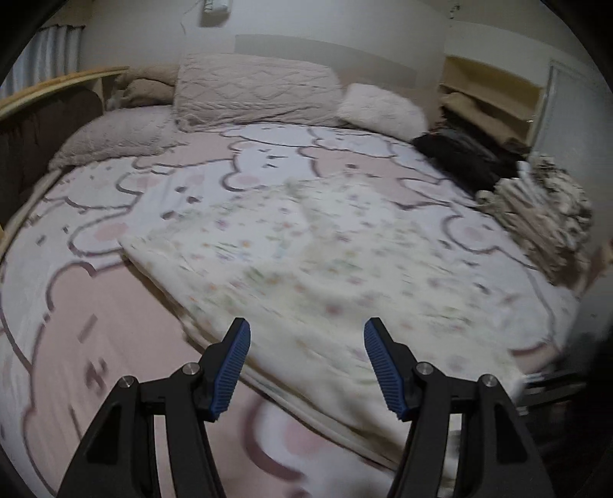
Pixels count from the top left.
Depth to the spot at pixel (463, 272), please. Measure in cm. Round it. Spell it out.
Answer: twenty-nine centimetres
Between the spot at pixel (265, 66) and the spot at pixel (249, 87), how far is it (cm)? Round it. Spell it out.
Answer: fifteen centimetres
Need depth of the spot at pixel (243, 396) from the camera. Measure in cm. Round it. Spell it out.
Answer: fifteen centimetres
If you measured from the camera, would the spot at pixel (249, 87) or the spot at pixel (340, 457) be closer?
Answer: the spot at pixel (340, 457)
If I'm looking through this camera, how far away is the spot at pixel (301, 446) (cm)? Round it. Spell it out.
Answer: thirteen centimetres
